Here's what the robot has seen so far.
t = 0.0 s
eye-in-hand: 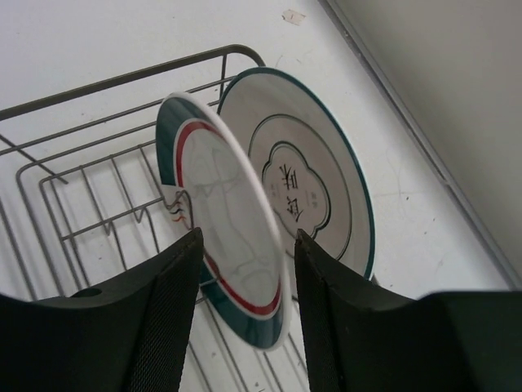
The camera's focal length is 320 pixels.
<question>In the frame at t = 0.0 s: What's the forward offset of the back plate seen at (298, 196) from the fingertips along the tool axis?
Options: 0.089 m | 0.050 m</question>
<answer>0.089 m</answer>
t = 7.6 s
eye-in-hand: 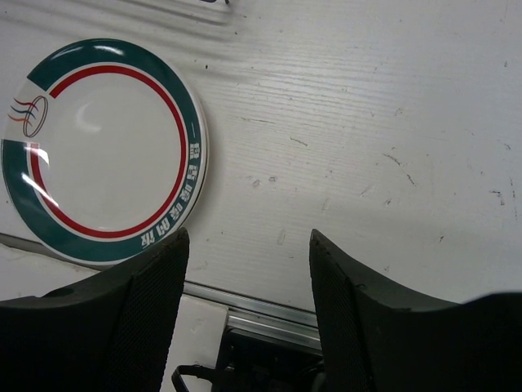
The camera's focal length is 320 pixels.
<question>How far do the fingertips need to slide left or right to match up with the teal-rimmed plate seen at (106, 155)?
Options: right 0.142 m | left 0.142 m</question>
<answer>left 0.142 m</answer>
